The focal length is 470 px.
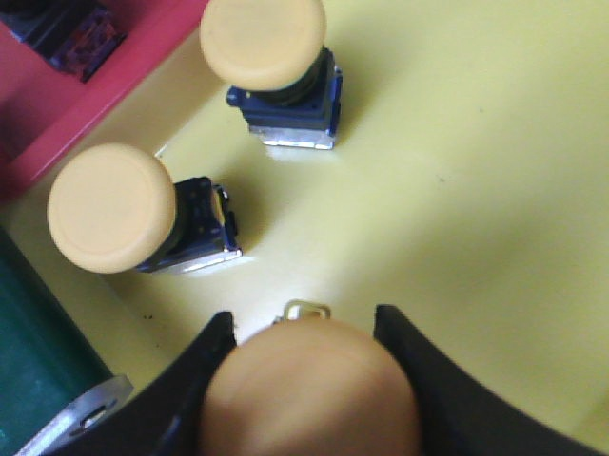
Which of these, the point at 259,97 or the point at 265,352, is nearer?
the point at 265,352

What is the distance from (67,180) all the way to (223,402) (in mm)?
93

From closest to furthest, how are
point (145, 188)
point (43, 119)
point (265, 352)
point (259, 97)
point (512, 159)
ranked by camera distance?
point (265, 352), point (145, 188), point (259, 97), point (512, 159), point (43, 119)

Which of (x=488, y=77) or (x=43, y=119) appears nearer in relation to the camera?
(x=488, y=77)

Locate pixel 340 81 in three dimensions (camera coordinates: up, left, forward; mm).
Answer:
(56, -16, 194)

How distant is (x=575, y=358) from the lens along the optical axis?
0.587 ft

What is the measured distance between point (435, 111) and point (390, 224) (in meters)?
0.053

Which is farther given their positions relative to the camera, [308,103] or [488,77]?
[488,77]

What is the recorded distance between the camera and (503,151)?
0.197 m

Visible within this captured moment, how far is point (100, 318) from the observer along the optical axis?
7.67 inches

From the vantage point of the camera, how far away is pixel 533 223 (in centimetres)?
19.0

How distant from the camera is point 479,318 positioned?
0.613ft

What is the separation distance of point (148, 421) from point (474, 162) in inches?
6.62

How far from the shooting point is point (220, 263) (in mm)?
208

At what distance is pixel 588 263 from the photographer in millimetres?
184

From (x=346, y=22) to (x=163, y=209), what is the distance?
0.444 feet

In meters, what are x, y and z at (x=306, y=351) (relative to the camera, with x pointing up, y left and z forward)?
(-0.024, -0.001, 0.082)

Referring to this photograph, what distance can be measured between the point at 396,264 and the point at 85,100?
14.7 centimetres

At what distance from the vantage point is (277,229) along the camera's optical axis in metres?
0.207

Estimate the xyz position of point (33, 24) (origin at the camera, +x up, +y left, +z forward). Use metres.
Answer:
(0.080, 0.111, 0.197)

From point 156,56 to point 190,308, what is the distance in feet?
0.353

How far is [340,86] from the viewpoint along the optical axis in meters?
0.193

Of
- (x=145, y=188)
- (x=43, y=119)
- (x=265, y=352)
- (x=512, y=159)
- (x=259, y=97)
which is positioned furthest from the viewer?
(x=43, y=119)
